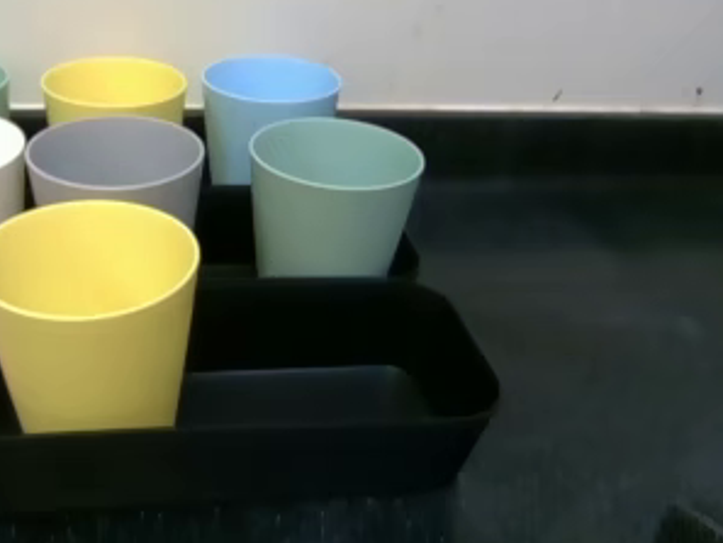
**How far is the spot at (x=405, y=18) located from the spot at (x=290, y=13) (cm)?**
About 7.1cm

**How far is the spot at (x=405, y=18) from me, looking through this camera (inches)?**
About 19.5in

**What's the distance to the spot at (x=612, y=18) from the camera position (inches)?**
About 21.0in

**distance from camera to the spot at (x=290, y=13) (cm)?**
About 47.2cm

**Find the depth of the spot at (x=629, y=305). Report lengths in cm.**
About 44.2cm

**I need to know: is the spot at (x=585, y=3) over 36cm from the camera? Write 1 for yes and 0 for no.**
1

